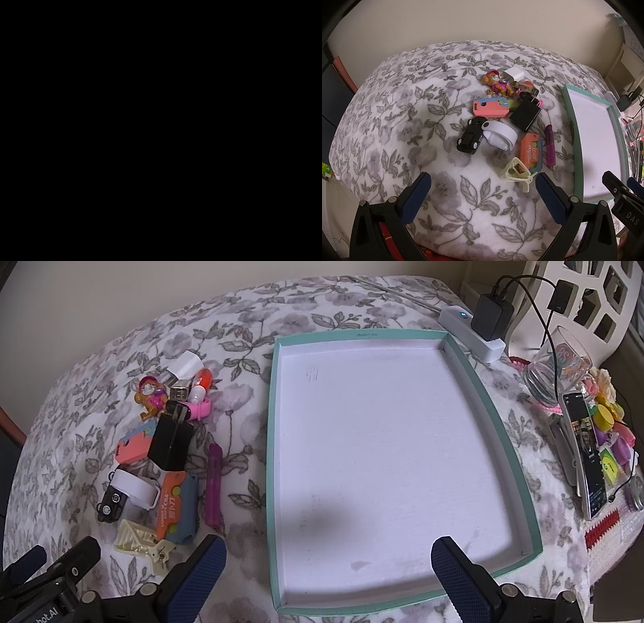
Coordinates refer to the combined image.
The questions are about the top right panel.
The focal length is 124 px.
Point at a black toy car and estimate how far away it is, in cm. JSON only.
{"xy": [471, 137], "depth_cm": 19.9}
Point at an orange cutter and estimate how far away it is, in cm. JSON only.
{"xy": [531, 153], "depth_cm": 19.1}
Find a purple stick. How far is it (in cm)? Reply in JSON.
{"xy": [550, 145], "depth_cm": 20.1}
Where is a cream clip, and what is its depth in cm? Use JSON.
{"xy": [516, 173], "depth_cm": 18.2}
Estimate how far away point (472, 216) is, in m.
0.170
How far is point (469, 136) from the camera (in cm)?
20.1
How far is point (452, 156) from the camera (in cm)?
21.4
